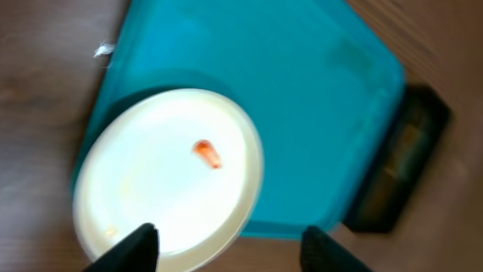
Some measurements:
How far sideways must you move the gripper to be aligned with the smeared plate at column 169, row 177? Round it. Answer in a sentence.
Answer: In the left-right direction, the smeared plate is displaced from the claw by 0.06 m left.
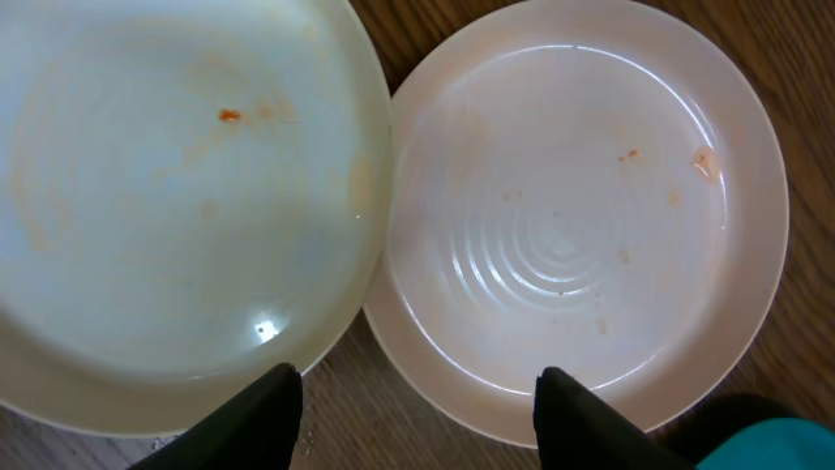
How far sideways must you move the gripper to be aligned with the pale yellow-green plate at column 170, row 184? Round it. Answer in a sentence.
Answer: In the left-right direction, the pale yellow-green plate at column 170, row 184 is displaced from the claw by 0.10 m left.
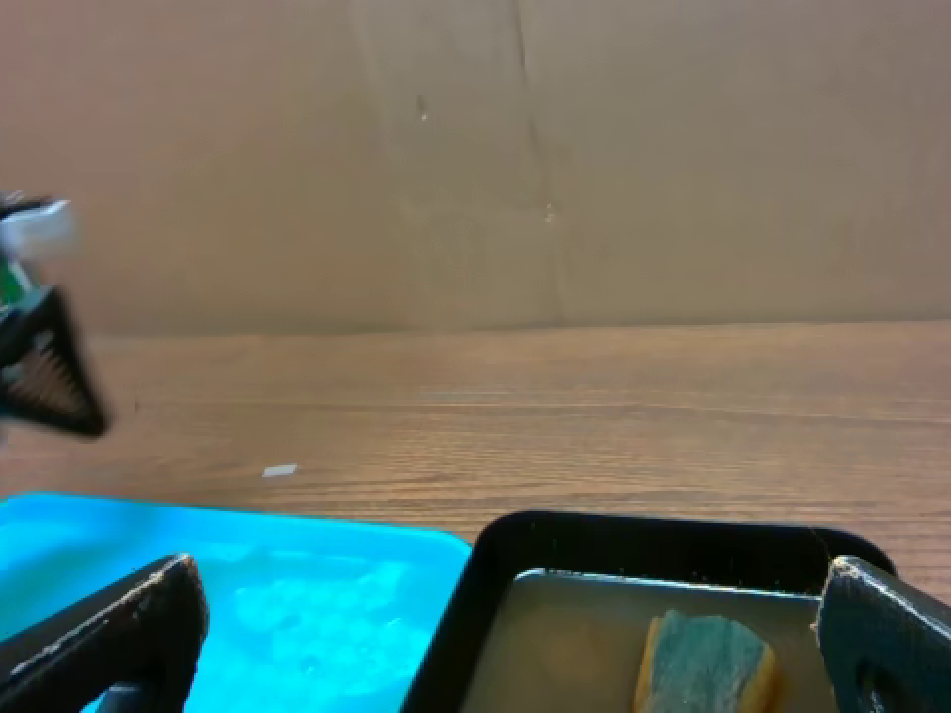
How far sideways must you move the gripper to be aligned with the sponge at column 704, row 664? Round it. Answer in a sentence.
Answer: In the left-right direction, the sponge at column 704, row 664 is displaced from the claw by 0.08 m right.
